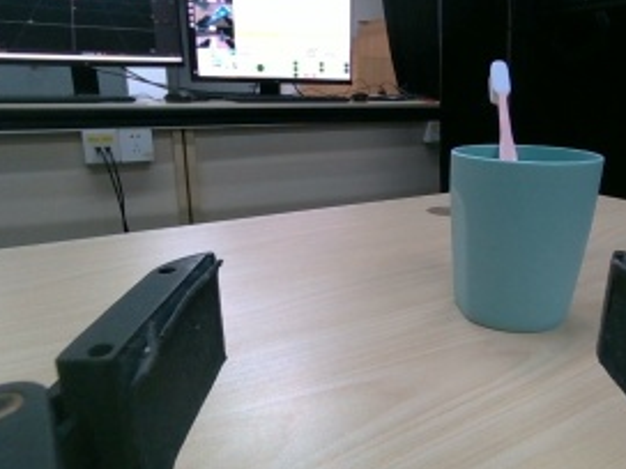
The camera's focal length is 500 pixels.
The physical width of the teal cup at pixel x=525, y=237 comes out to 0.076 m.
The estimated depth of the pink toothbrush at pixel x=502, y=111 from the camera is 0.344 m.
